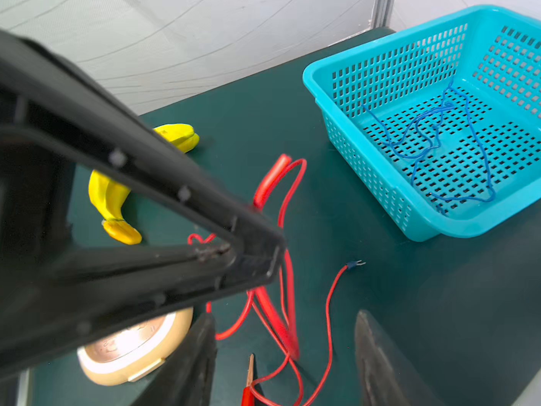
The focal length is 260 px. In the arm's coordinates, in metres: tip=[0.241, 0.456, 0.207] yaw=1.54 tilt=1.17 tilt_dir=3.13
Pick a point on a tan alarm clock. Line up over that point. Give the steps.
Tan alarm clock: pixel (118, 359)
Going straight down, the gripper lands at: (292, 377)
Gap right in the picture ~ -0.150 m
Gap up in the picture ~ 0.009 m
Picture right, in the arm's axes = (cos(yaw), sin(yaw)) = (cos(1.54), sin(1.54)) = (0.031, 1.000)
Picture up, in the arm's axes = (-sin(yaw), cos(yaw)) = (-1.000, 0.031)
Move = gap right * picture right + gap up * picture up = -0.150 * (0.031, 1.000) + 0.009 * (-1.000, 0.031) = (-0.014, -0.150) m
New position = tip + move = (0.241, 0.456) + (-0.014, -0.150) = (0.227, 0.306) m
Distance to move = sqrt((-0.014)**2 + (-0.150)**2) = 0.151 m
Lined up before moving (within 0.02 m)? 0.151 >= 0.02, so no
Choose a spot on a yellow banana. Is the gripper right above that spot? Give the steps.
Yellow banana: pixel (108, 197)
Going straight down, the gripper lands at: (292, 377)
Gap right in the picture ~ -0.228 m
Gap up in the picture ~ 0.172 m
Picture right, in the arm's axes = (cos(yaw), sin(yaw)) = (cos(1.54), sin(1.54)) = (0.031, 1.000)
Picture up, in the arm's axes = (-sin(yaw), cos(yaw)) = (-1.000, 0.031)
Move = gap right * picture right + gap up * picture up = -0.228 * (0.031, 1.000) + 0.172 * (-1.000, 0.031) = (-0.179, -0.223) m
New position = tip + move = (0.241, 0.456) + (-0.179, -0.223) = (0.062, 0.233) m
Distance to move = sqrt((-0.179)**2 + (-0.223)**2) = 0.286 m
Lined up (within 0.02 m)? 0.286 >= 0.02, so no
